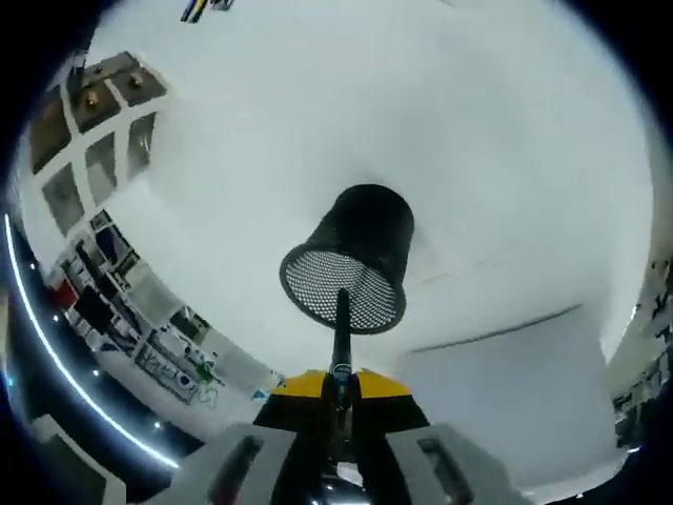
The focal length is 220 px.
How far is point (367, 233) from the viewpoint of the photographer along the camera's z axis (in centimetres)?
13.5

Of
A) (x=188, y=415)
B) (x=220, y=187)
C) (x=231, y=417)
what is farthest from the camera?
(x=231, y=417)

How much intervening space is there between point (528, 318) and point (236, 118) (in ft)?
1.418

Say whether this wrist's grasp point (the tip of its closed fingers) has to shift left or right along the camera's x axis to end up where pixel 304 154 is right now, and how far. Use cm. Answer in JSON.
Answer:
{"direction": "left", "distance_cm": 3.1}

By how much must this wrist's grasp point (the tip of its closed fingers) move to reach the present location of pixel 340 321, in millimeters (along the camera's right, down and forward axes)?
(2, -13, 28)

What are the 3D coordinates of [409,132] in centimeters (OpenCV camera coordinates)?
(5.3, -10.4, 14.2)

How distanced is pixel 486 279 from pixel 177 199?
1.530 ft

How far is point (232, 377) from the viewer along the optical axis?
1.707m

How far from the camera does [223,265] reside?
37.7 centimetres

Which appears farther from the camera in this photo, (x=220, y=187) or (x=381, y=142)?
(x=220, y=187)

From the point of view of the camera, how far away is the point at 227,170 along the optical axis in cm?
22.1

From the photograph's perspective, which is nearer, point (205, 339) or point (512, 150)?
point (512, 150)

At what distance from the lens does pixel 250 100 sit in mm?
153

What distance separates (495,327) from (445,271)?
140 millimetres

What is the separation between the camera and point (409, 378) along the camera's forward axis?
0.315 m

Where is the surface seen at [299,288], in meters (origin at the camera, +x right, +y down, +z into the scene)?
(-0.032, 0.016, 0.169)

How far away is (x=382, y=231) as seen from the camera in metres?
0.142

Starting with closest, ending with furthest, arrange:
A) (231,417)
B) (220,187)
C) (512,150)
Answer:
(512,150)
(220,187)
(231,417)

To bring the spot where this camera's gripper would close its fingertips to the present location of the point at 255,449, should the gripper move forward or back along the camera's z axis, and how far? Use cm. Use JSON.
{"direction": "back", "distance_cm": 7.8}

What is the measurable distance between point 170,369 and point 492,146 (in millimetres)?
5220

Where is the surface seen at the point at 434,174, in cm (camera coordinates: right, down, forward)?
(7.7, -7.6, 15.9)

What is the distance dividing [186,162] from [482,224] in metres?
0.365

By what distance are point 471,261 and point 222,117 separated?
0.305 metres

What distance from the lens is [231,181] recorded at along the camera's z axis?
0.230 meters

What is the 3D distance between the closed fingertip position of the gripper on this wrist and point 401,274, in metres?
0.063

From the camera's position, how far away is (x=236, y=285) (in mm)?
413

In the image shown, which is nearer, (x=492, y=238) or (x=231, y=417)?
(x=492, y=238)
